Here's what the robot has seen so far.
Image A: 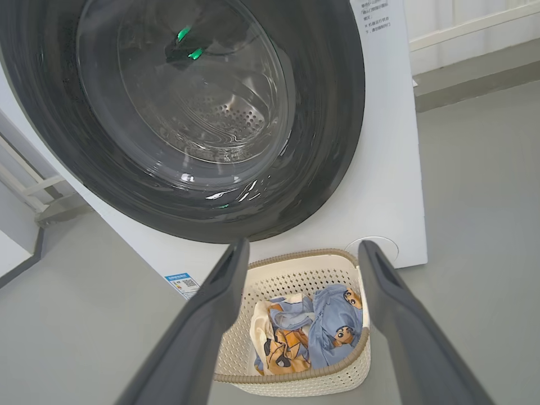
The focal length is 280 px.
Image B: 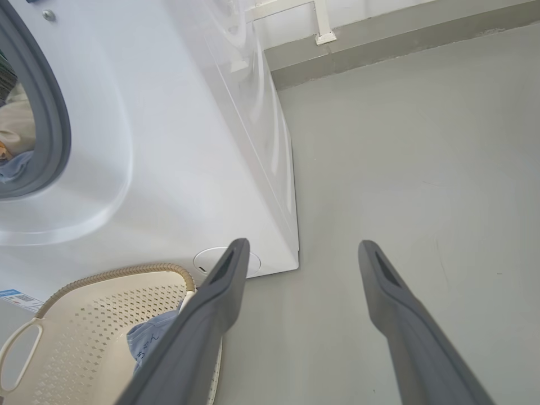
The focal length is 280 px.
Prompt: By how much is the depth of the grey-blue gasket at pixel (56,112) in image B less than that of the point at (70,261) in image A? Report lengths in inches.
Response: 36 in

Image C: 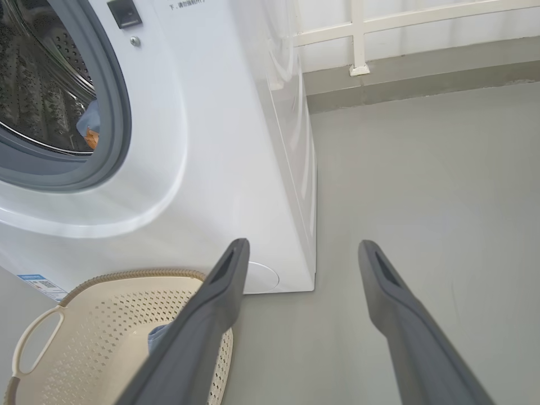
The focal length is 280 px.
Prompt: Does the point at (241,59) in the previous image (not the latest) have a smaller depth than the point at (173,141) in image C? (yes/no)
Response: no

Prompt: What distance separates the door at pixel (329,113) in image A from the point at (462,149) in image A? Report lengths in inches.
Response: ~25 in

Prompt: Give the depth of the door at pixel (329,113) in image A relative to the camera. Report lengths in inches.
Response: ~13 in

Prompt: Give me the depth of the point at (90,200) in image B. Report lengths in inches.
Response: ~14 in

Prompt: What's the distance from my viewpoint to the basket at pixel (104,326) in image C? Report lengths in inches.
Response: ~20 in

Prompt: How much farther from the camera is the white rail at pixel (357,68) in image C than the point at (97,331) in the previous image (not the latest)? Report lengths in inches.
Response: 19 in

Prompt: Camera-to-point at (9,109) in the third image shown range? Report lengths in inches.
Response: ~20 in

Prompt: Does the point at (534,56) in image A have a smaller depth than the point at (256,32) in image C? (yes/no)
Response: no

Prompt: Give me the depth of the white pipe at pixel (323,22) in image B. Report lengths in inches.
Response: ~36 in

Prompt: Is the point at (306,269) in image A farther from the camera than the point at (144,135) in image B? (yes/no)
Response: yes

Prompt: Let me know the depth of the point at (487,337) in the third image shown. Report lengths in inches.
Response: ~14 in

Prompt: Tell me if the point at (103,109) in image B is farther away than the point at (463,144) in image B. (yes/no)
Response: no

